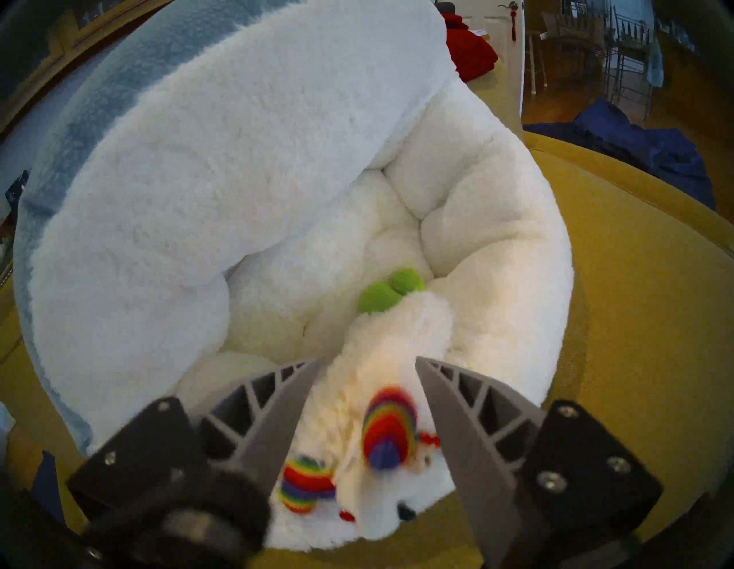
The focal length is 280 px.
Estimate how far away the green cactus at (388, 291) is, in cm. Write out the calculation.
Physical size ~ 7.2 cm
Edge pixels: (358, 308), (419, 276)
Size in the image = sqrt((419 - 358)**2 + (308 - 276)**2) = 69 px
Depth = focal length * physical size / size in the image = 280 * 7.2 / 69 = 29.2 cm
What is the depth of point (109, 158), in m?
0.081
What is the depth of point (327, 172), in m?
0.180
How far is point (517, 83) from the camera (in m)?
1.826
